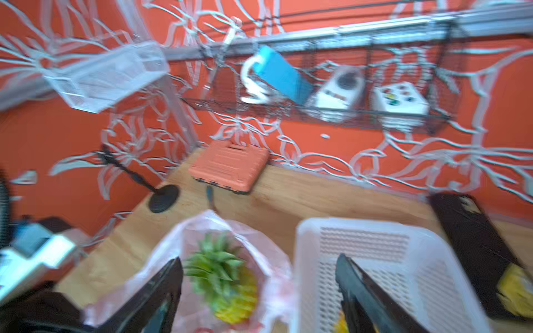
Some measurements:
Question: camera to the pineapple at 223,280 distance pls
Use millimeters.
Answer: 285 mm

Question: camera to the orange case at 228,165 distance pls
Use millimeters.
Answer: 663 mm

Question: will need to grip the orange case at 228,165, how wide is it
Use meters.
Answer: 0.174 m

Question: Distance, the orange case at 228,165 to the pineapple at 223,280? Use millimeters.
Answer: 414 mm

